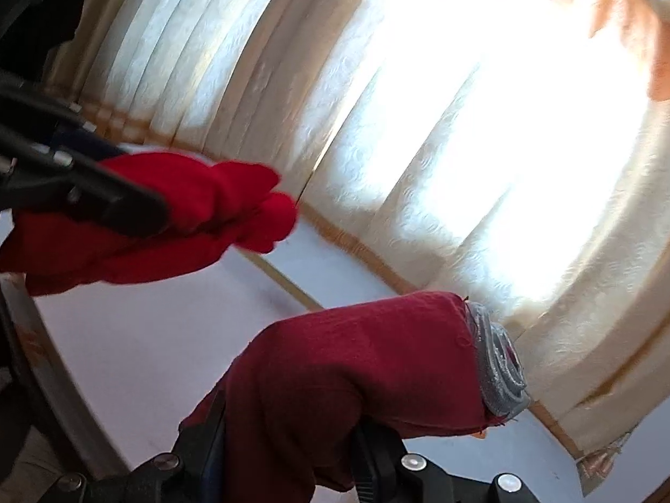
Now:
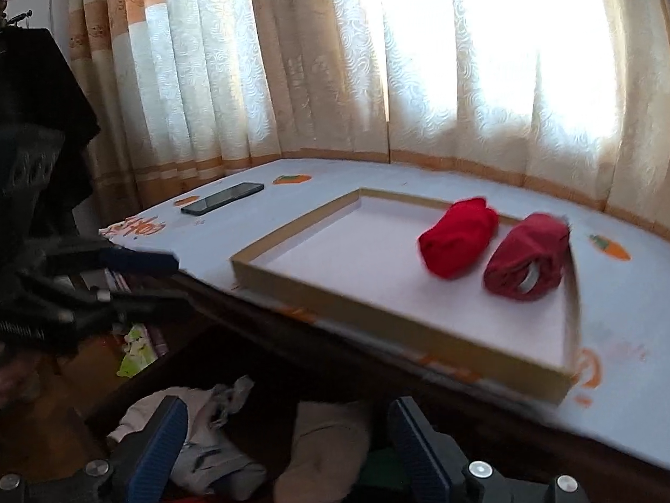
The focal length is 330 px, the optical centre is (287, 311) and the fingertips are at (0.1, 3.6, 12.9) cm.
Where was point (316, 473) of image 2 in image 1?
out of view
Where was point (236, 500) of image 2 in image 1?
out of view
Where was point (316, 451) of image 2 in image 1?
[20, 488]
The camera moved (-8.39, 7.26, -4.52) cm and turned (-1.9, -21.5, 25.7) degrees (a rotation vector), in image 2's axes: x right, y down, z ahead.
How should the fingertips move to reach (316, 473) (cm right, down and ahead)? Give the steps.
Same point in image 1: out of view, so can't triangulate
Depth ~ 25.6 cm
Right of the camera ~ 2.5 cm
Down from the camera ~ 13.7 cm
From the fingertips = (right, down, depth) - fingertips = (2.5, 13.7, 25.6) - (0.1, 3.6, 12.9) = (2.4, 10.1, 12.7) cm
Between the fingers? no
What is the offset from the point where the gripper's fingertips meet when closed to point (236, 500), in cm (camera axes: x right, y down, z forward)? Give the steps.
Same point in image 1: out of view, so can't triangulate
Depth ~ 27.0 cm
Right of the camera ~ -4.8 cm
Down from the camera ~ 17.6 cm
From the fingertips = (right, down, depth) - fingertips = (-4.8, 17.6, 27.0) - (0.1, 3.6, 12.9) = (-4.9, 14.0, 14.1) cm
Between the fingers? no
